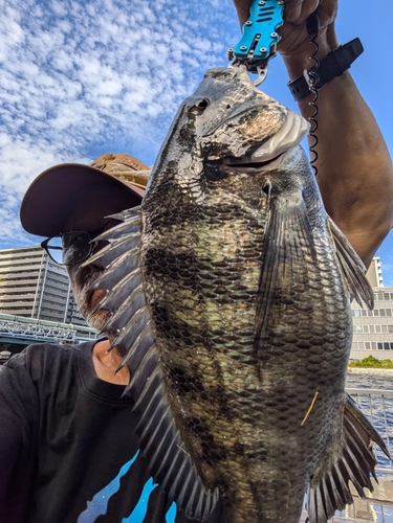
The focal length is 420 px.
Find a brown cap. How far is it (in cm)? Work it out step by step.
Location: (83, 195)
Endpoints: (20, 217), (149, 171)
Apparent size = √((149 - 20)² + (217 - 171)²) = 137 px
Real size ≈ 18.0 cm
Depth = focal length · real size / apparent size = 420 · 18.0 / 137 = 55.2 cm
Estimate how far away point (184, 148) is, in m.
0.403
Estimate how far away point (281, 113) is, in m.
0.369
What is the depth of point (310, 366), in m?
0.337
